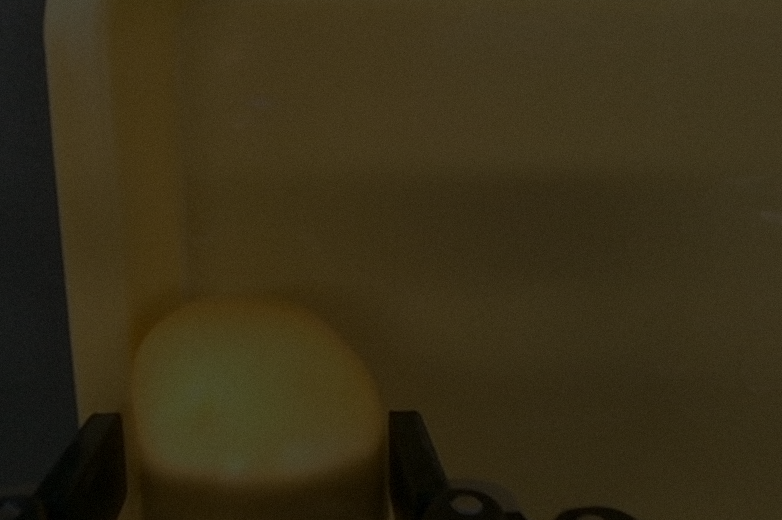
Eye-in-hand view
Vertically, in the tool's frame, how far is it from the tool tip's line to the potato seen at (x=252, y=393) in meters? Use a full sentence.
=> In the eye-in-hand camera, the up/down gap between the gripper's aim and the potato seen at (x=252, y=393) is 0.029 m up.
